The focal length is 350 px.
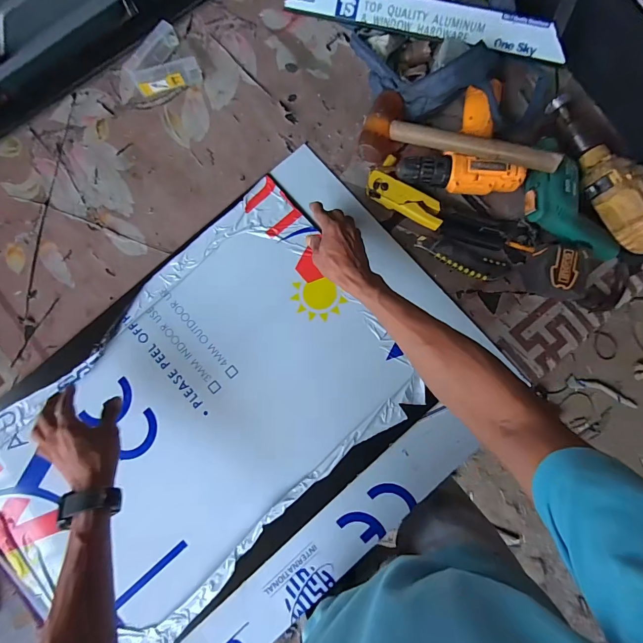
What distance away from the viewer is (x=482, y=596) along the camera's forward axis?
25.6 cm

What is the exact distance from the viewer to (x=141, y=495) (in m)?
0.54

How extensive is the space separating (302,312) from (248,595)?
431 millimetres

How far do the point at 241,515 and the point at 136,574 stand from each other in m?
0.17

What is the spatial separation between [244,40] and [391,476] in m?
0.75

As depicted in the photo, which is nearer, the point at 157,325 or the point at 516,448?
the point at 516,448

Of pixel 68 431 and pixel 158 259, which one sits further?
pixel 158 259

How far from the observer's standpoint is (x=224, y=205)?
0.58 meters

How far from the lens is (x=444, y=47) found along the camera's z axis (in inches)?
19.38

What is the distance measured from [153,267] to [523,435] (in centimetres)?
55.1

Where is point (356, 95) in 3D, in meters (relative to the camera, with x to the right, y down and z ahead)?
(0.058, -0.375, 0.586)

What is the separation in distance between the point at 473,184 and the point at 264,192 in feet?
1.07

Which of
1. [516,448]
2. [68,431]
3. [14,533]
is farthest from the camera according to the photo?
[14,533]

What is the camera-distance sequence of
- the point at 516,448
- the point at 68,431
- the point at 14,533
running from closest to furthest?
the point at 516,448
the point at 68,431
the point at 14,533

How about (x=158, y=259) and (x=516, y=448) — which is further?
(x=158, y=259)

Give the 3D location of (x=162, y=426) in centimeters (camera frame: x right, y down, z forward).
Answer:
(-24.4, 16.2, 54.4)

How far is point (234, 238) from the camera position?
0.57 m

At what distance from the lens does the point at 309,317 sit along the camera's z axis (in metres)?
0.56

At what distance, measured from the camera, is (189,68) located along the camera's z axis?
0.58 metres

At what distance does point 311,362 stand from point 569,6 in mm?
604

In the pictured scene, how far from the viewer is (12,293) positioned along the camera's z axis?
22.27 inches

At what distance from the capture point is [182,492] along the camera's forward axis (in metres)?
0.54

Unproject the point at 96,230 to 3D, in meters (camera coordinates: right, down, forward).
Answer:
(-0.366, -0.148, 0.575)
